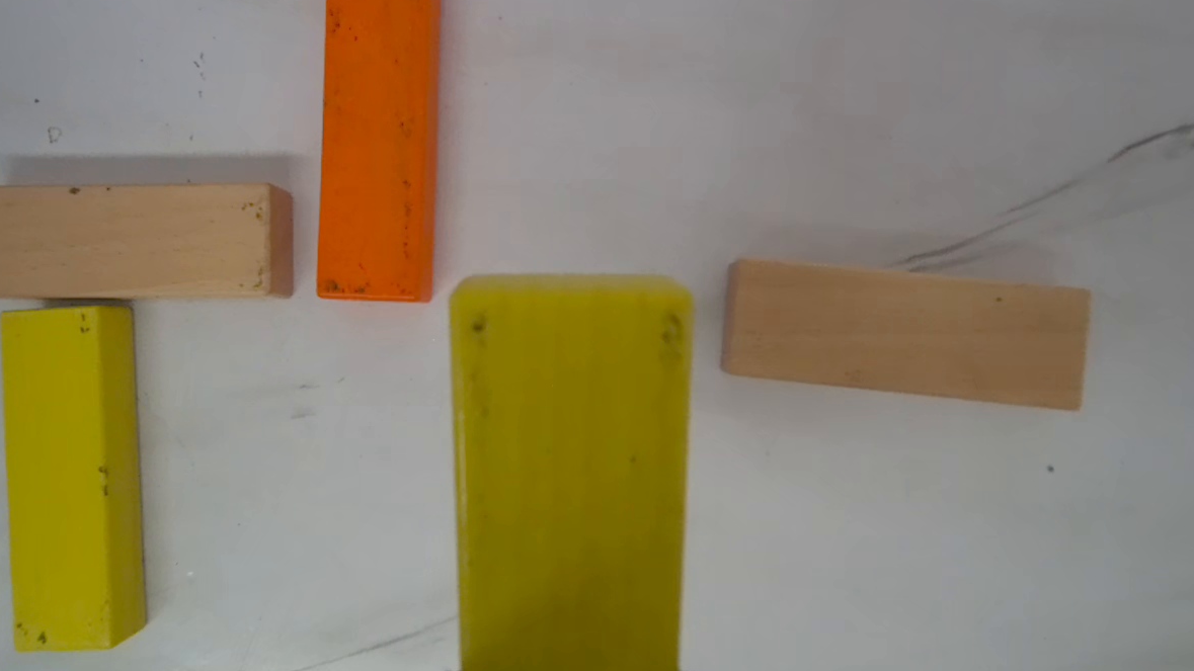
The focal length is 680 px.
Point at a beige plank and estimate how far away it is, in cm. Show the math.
Position in the image: (872, 329)
Edge pixels: (726, 317), (1086, 350)
Size in the image = √((1086 − 726)² + (350 − 317)²) = 362 px
True size ≈ 9.1 cm
Distance from the camera = focal length × true size ÷ size in the image = 680 × 9.1 ÷ 362 = 17.1 cm
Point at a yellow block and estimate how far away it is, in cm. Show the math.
Position in the image: (568, 350)
Edge pixels: (461, 612), (678, 612)
Size in the image = 678 − 461 = 217 px
True size ≈ 2.7 cm
Distance from the camera = focal length × true size ÷ size in the image = 680 × 2.7 ÷ 217 = 8.5 cm
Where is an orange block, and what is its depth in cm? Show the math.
Position in the image: (379, 64)
Edge pixels: (324, 121), (435, 125)
Size in the image = √((435 − 324)² + (125 − 121)²) = 111 px
True size ≈ 3.0 cm
Distance from the camera = focal length × true size ÷ size in the image = 680 × 3.0 ÷ 111 = 18.4 cm
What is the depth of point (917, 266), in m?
0.19
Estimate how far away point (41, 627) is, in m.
0.18
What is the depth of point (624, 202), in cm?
19.2
